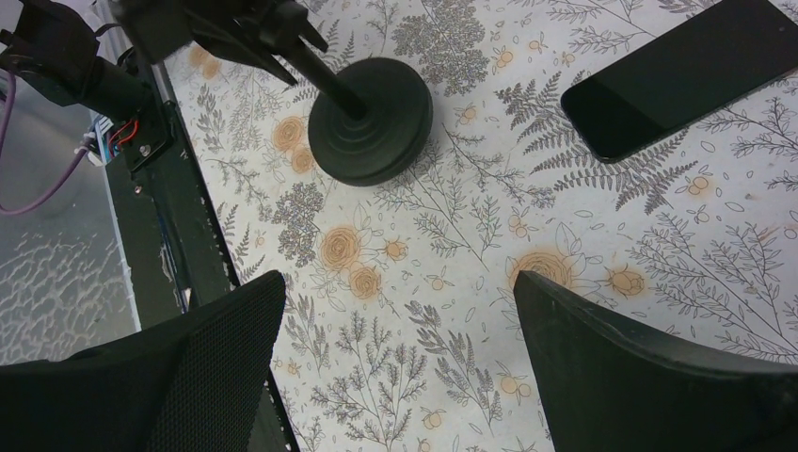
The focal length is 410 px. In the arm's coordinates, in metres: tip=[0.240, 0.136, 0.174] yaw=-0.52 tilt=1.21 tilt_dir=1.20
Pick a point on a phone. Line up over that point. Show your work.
Phone: at (729, 49)
Spot straight below the gripper: (488, 320)
Error right in the picture ≈ 0.184 m
Error up in the picture ≈ 0.178 m
Picture right, in the arm's axes = (cos(yaw), sin(yaw)) = (cos(-0.52), sin(-0.52)) = (0.868, -0.497)
Picture up, in the arm's axes = (-sin(yaw), cos(yaw)) = (0.497, 0.868)
Move = error right * picture right + error up * picture up = 0.184 * (0.868, -0.497) + 0.178 * (0.497, 0.868) = (0.248, 0.063) m
Target = tip + move = (0.240, 0.136) + (0.248, 0.063) = (0.488, 0.199) m
Length of the move = sqrt(0.248^2 + 0.063^2) = 0.256 m
Lined up before moving (within 0.02 m)? 0.256 >= 0.02, so no
